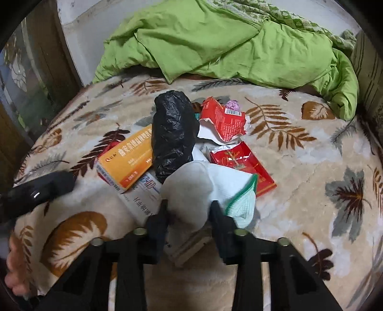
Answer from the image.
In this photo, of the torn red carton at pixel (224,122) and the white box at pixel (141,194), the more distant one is the torn red carton.
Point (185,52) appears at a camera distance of 32 centimetres.
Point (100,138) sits 26 centimetres from the camera.
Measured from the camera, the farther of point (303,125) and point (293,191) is point (303,125).
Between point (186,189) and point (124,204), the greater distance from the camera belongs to point (124,204).
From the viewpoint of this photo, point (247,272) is 4 centimetres away.
